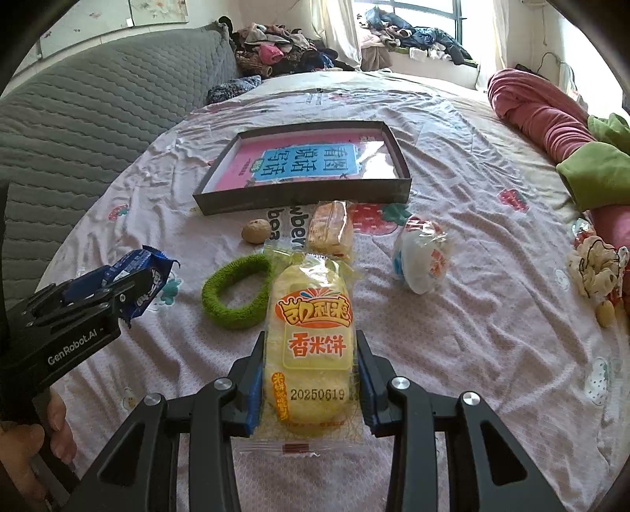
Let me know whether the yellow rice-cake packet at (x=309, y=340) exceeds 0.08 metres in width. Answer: No
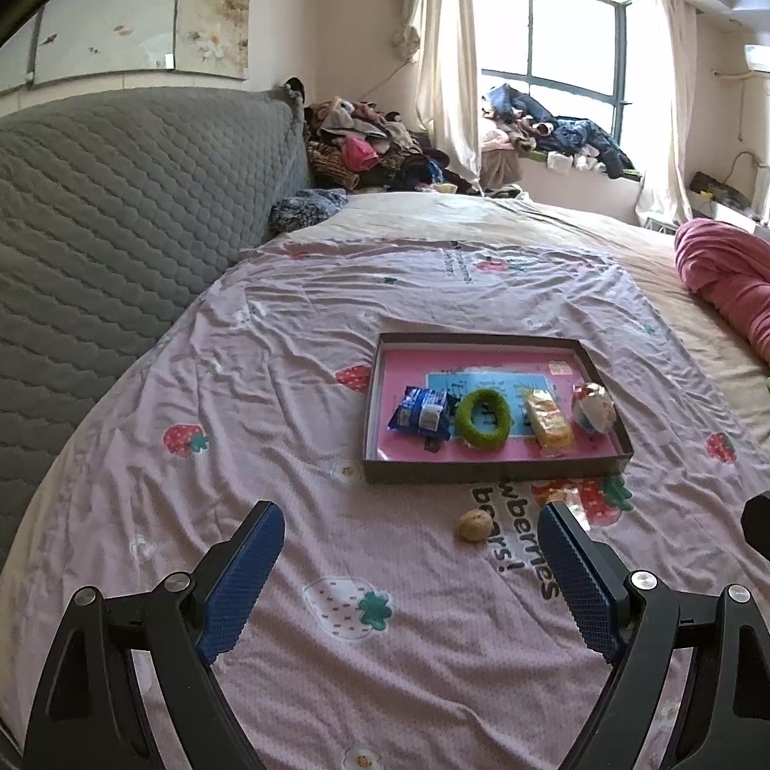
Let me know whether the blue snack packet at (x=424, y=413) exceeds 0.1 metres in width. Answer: No
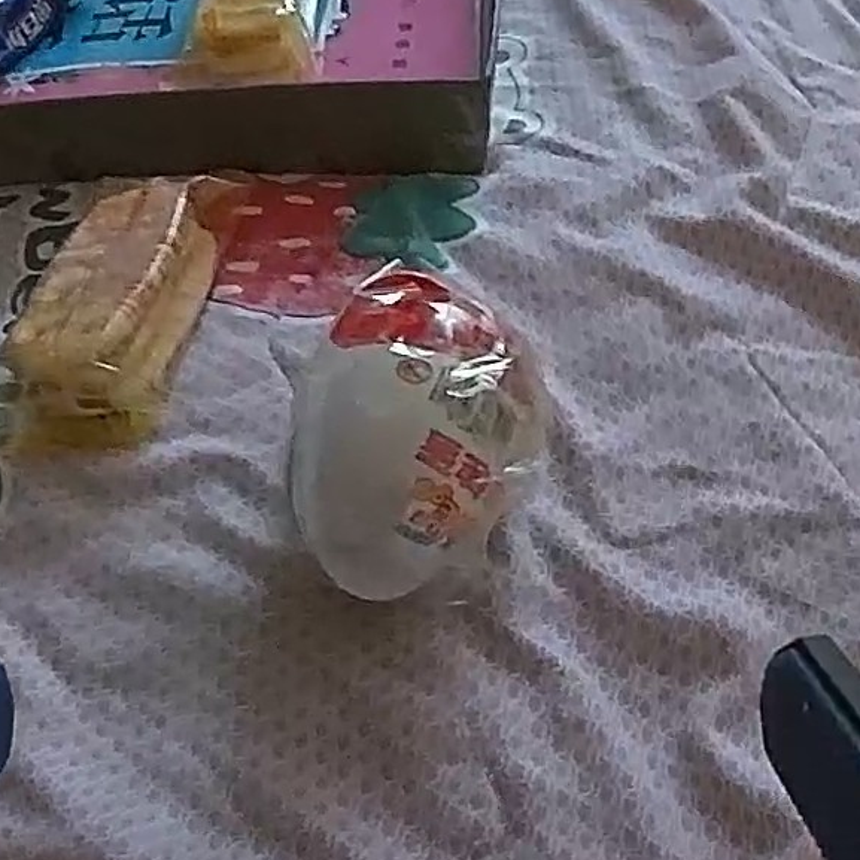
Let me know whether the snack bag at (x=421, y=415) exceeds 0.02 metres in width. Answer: Yes
